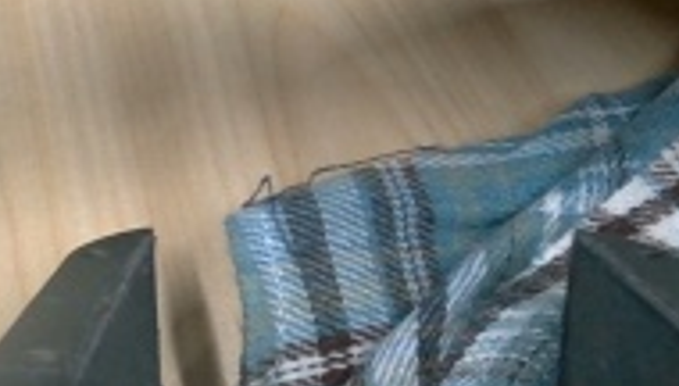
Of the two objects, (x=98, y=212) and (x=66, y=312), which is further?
(x=98, y=212)

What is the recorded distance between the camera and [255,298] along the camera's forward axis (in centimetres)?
10.3

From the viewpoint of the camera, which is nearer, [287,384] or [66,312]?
[66,312]

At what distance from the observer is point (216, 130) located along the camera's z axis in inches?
5.25

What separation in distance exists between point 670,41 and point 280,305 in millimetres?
90

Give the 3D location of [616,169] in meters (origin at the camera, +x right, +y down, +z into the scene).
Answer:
(0.040, -0.003, 0.116)

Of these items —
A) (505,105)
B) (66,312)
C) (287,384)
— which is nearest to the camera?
(66,312)

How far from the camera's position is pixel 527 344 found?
0.338 ft

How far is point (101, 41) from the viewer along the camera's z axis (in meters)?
0.14

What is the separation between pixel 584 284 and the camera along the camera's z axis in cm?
8.6

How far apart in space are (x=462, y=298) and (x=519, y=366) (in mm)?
12

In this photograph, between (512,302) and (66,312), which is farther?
(512,302)

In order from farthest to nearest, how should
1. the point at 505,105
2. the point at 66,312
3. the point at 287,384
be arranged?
the point at 505,105, the point at 287,384, the point at 66,312

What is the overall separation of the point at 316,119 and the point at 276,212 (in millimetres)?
30

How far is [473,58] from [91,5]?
7.3 centimetres

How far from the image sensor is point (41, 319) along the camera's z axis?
68 mm

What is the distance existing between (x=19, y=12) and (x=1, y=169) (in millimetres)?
36

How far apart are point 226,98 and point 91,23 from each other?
3.2 centimetres

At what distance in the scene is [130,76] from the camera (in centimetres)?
13.9

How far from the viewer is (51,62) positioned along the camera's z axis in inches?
5.53

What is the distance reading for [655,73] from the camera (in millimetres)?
141

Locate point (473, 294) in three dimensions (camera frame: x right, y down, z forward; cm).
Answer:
(1.8, 1.4, 10.8)

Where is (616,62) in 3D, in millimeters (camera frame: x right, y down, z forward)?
(49, -23, 142)
